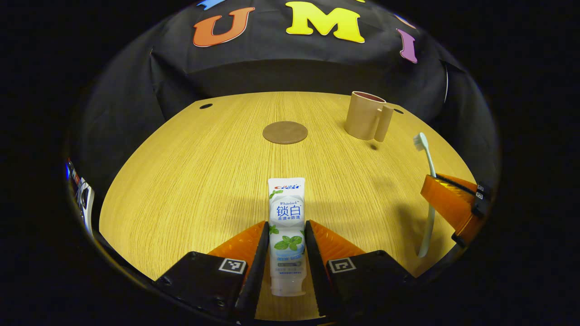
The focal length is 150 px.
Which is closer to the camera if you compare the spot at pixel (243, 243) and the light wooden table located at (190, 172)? the spot at pixel (243, 243)
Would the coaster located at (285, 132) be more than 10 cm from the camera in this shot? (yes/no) yes
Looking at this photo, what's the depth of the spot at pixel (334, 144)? 25.1 cm
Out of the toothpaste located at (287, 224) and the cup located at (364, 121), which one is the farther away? the cup
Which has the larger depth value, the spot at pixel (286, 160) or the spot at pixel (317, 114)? the spot at pixel (317, 114)
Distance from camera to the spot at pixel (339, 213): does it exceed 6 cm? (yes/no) yes
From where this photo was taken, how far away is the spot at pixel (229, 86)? 49.3 cm
